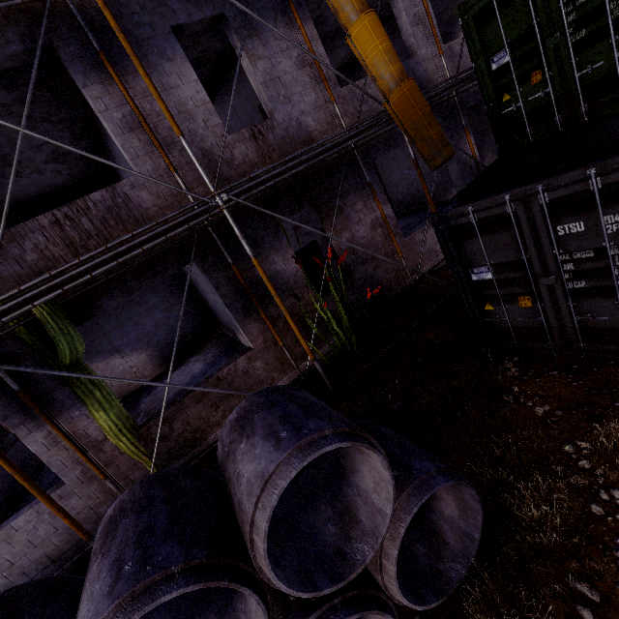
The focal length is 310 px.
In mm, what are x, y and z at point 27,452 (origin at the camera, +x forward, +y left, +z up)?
(10570, 9629, -4872)

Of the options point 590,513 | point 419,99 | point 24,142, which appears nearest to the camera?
point 590,513

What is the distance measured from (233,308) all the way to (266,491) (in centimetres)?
484

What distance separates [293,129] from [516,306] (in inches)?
227

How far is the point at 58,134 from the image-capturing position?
8.16 metres

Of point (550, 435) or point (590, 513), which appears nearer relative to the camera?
point (590, 513)

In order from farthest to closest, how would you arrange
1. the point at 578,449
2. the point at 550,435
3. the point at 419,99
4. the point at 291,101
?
the point at 291,101 → the point at 419,99 → the point at 550,435 → the point at 578,449

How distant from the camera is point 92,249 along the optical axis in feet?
17.7

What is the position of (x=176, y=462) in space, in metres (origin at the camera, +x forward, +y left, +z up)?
(6.25, 2.69, -3.10)

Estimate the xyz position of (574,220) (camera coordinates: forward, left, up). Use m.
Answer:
(3.53, -3.02, 1.02)

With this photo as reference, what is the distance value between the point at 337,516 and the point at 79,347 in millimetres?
4875

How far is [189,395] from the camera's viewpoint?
6.28m

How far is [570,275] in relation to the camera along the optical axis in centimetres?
390

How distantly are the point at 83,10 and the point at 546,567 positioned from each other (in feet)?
31.6

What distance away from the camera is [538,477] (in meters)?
3.31

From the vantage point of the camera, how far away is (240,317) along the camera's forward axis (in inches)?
262

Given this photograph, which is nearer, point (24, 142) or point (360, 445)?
point (360, 445)

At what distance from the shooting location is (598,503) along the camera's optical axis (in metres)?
2.89

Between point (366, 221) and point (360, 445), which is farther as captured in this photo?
point (366, 221)

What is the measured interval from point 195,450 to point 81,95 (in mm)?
8503

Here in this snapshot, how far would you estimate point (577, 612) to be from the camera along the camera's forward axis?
2.41 metres

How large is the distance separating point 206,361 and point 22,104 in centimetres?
825

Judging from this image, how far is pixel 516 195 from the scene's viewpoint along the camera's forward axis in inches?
148
